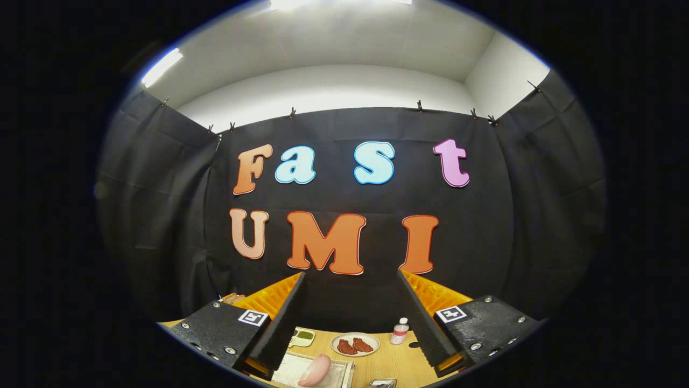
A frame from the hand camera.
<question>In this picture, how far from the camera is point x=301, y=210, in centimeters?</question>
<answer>about 76.4 centimeters</answer>
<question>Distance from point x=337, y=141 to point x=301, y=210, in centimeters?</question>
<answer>about 41.8 centimeters</answer>
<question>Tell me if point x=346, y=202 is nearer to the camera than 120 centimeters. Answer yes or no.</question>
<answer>yes</answer>
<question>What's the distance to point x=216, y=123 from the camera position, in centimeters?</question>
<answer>about 123.9 centimeters</answer>
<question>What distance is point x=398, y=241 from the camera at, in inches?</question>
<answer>about 26.5 inches</answer>
